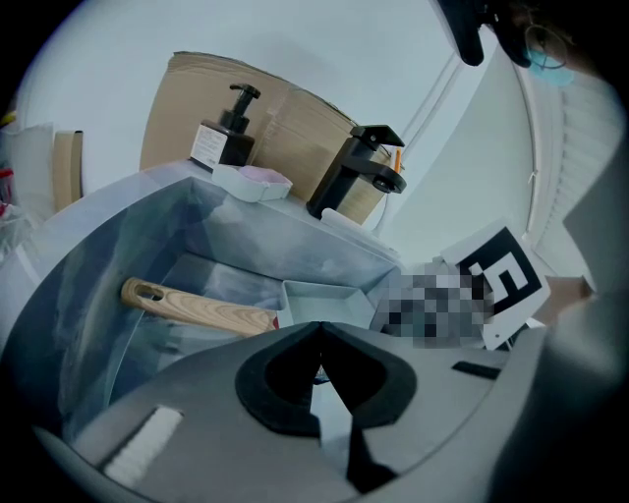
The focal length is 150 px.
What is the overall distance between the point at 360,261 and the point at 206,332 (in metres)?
0.28

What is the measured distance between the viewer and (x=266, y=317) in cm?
15.8

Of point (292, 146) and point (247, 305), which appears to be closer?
point (247, 305)

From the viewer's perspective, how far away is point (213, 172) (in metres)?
0.16

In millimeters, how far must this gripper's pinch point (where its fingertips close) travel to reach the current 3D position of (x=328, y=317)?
173

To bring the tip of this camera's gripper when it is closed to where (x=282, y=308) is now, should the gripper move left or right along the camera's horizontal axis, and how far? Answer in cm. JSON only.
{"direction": "left", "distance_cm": 6.0}

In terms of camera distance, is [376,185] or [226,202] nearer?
[376,185]

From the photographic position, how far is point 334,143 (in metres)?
0.27

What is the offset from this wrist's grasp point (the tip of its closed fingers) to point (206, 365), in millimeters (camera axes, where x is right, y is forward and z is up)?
(-56, -63, 2)

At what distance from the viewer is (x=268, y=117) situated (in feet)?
0.73

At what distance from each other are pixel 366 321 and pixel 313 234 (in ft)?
0.70

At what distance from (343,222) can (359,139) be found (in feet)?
0.46

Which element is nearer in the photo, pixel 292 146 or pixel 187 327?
pixel 187 327

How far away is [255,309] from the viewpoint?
153 mm

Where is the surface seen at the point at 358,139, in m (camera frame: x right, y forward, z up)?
(0.065, 0.195, 0.173)

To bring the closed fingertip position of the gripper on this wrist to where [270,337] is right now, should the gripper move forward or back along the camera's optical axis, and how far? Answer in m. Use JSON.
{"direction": "back", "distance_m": 0.031}

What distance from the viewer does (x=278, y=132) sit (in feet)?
0.80

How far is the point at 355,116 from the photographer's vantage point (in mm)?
260

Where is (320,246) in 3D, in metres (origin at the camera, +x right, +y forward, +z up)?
(0.008, 0.248, 0.007)

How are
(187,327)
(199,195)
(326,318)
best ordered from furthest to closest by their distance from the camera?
(326,318) → (199,195) → (187,327)

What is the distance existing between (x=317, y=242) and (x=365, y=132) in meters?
0.19

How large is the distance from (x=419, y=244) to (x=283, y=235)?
53.6 centimetres

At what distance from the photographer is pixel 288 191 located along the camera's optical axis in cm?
24.9

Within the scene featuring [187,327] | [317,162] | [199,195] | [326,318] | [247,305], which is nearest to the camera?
[187,327]

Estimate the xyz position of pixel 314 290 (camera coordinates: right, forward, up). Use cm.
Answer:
(-0.4, 27.8, -7.7)

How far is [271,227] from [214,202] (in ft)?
0.29

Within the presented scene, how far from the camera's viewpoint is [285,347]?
0.07m
